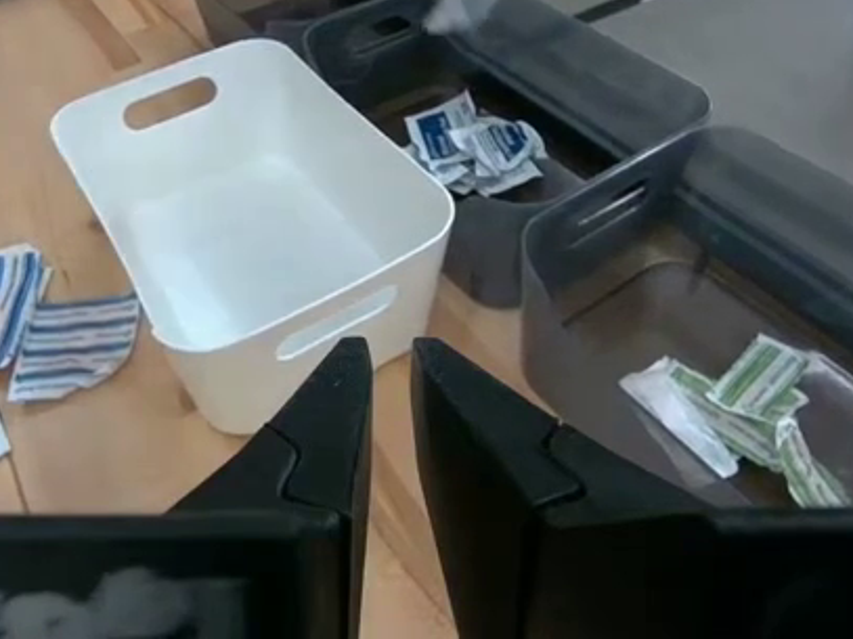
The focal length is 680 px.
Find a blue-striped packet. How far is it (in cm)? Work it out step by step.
Location: (80, 336)
Opposite edges: (19, 355), (133, 342)
Size in the image = sqrt((133 - 19)**2 + (355 - 342)**2) = 115 px
Real size ~ 5.9 cm
Distance from the camera = focal length * real size / size in the image = 680 * 5.9 / 115 = 34.9 cm
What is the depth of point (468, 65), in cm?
47.1
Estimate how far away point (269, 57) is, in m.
0.397
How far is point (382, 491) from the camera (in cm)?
28.8
